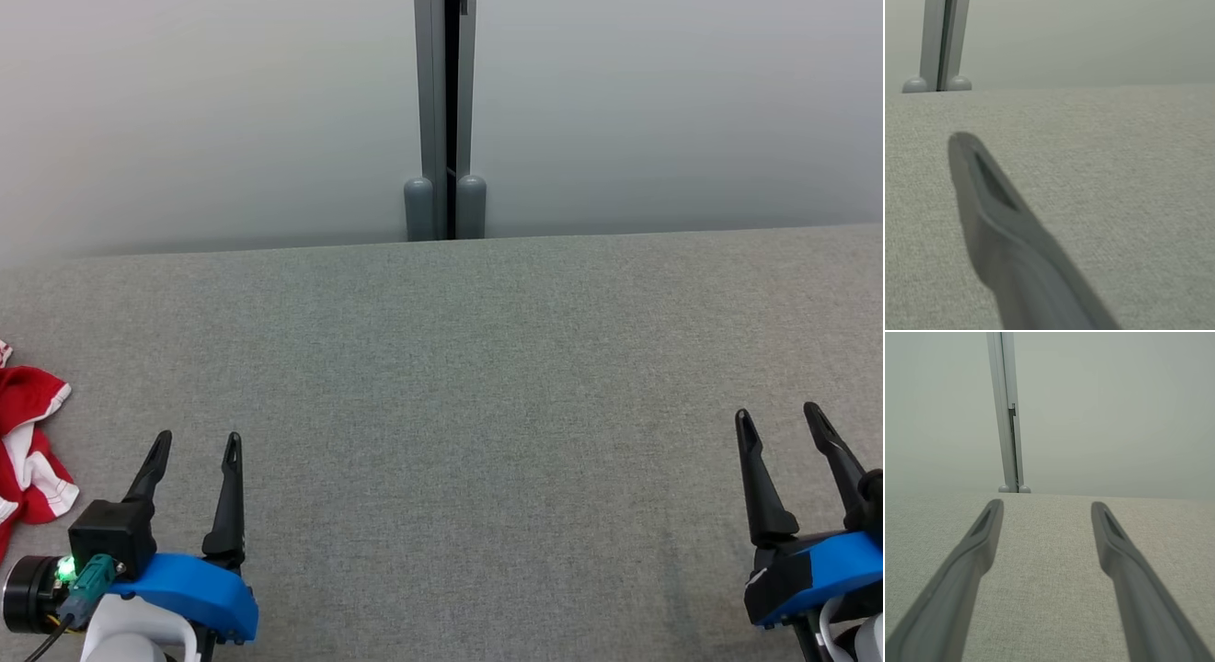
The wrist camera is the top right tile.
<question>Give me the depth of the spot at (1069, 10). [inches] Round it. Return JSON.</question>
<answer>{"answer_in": 29}</answer>
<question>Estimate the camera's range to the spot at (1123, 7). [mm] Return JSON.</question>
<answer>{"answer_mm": 766}</answer>
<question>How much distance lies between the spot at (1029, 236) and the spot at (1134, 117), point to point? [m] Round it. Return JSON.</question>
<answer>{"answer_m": 0.36}</answer>
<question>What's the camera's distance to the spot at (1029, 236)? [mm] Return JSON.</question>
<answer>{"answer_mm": 81}</answer>
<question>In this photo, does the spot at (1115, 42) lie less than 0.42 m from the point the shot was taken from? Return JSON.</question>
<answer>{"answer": false}</answer>
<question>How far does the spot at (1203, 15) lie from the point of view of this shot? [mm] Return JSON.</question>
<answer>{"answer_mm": 829}</answer>
